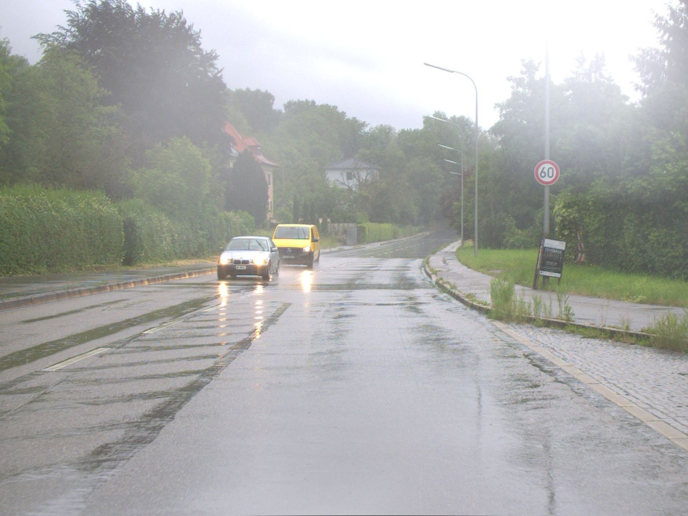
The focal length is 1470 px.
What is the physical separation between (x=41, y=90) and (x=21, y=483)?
42814 mm

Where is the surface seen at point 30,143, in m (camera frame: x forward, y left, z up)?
(50.92, 10.79, 3.91)

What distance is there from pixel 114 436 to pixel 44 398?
2718 millimetres

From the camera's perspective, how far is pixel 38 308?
85.2ft

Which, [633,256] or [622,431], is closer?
[622,431]

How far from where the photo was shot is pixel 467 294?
112ft

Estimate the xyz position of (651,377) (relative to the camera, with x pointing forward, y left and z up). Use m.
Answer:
(15.25, -3.19, -1.23)

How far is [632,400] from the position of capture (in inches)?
519

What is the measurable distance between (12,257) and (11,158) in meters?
10.6

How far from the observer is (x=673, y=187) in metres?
37.1

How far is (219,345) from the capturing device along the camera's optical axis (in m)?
18.7

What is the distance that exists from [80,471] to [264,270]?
3800 centimetres

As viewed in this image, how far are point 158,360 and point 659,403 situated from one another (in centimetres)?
605

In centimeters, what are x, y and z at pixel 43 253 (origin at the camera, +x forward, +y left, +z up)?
(4273, 869, 14)

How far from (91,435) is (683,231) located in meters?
28.7

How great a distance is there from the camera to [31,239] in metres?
41.7

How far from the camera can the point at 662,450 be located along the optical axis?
10.2 meters

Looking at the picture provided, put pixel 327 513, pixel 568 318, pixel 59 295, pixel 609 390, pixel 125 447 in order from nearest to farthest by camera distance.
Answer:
pixel 327 513 → pixel 125 447 → pixel 609 390 → pixel 568 318 → pixel 59 295

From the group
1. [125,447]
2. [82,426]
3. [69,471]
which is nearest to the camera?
[69,471]

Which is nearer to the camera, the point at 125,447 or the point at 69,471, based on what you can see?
the point at 69,471

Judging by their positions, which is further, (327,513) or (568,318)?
(568,318)

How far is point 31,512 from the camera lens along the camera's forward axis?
7703mm

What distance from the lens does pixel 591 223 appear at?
49623 mm
